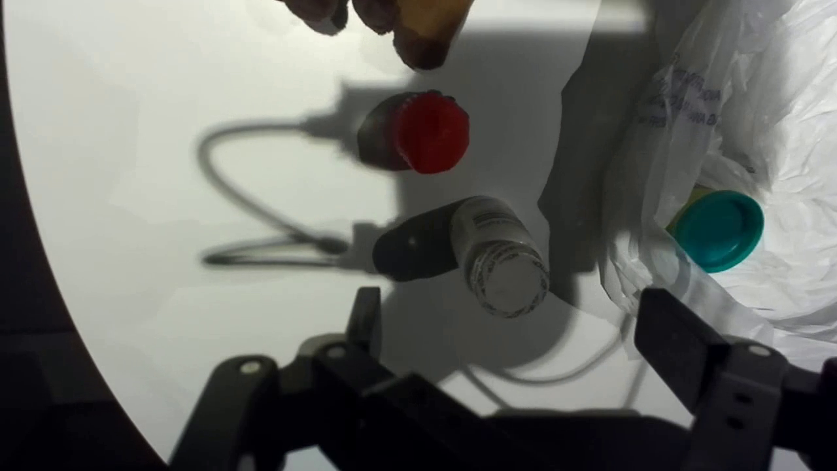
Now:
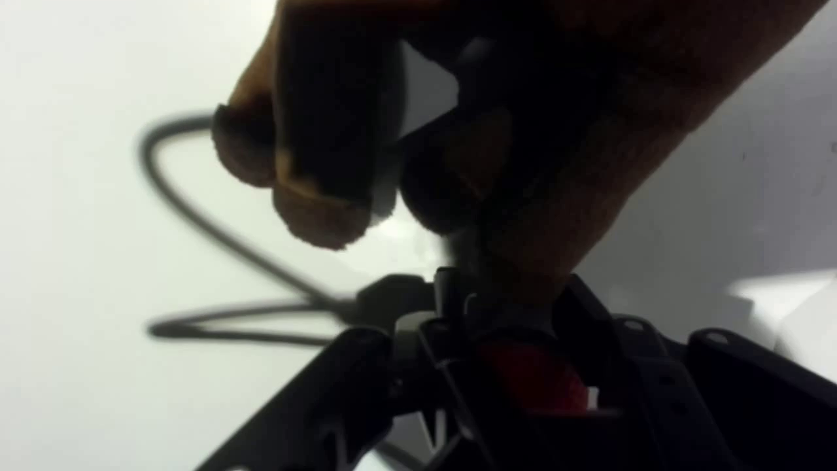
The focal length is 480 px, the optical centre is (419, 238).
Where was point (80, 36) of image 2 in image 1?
out of view
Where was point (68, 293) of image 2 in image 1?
[129, 83]
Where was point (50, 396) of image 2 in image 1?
[107, 170]
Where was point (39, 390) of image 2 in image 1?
[99, 165]
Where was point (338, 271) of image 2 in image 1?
[317, 65]
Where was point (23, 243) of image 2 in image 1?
[98, 43]
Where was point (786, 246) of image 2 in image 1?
[581, 47]
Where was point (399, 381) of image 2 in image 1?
on the gripper
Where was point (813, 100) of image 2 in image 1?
out of view
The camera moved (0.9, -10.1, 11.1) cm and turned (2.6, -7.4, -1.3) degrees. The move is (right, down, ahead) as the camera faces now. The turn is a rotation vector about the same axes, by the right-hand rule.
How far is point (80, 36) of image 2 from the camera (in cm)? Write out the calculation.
In image 1: out of view, so can't triangulate
Depth by eye ~ 15.1 cm
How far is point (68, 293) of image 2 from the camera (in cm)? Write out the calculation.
In image 1: (129, 83)
Lens distortion: small
Corrected for the turn = (129, 83) rotated by (-2.6, 7.4, 1.3) degrees = (214, 110)
Shift in y = 110 - 293 = -183 px
Pixels from centre = 110 - 238 = -128 px
Depth = (focal length * move down - pixels from centre * move ahead) / shift = (480 * (-10.1) - (-128) * 11.1) / (-183) = (-4848 - (-1420.8)) / (-183) = -3427.2 / (-183) = 18.7 cm
